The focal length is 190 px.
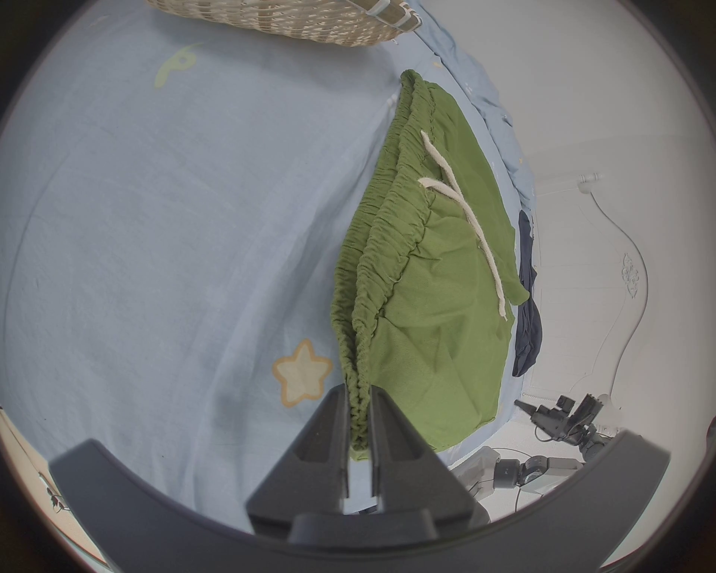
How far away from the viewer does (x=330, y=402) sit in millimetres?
73

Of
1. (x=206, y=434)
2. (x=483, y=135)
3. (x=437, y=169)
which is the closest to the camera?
(x=206, y=434)

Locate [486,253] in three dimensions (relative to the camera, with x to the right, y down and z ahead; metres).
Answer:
(0.139, -0.036, 0.183)

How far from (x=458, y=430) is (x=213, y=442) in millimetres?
230

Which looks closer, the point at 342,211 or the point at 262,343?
the point at 262,343

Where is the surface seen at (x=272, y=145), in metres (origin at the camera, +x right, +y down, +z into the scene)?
(-0.050, -0.083, 0.092)

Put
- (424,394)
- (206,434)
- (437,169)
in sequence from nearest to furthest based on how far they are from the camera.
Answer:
(206,434) → (424,394) → (437,169)

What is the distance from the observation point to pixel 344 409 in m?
0.071

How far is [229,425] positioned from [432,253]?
155mm

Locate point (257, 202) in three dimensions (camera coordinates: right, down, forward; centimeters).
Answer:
(-5.2, -4.4, 9.0)

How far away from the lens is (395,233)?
0.109 metres

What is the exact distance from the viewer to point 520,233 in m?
0.557

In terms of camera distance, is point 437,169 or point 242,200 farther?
point 437,169

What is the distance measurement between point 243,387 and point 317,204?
110 millimetres

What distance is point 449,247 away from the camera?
0.126 m

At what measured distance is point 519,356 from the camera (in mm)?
481

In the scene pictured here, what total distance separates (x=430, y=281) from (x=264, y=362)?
0.107 metres

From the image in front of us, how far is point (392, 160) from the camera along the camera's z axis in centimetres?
13.4

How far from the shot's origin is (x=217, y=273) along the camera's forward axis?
0.259 feet

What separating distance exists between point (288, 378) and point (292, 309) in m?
0.039

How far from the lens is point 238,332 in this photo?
0.084 meters

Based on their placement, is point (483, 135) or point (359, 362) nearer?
point (359, 362)

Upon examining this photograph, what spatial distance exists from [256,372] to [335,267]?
0.234 ft
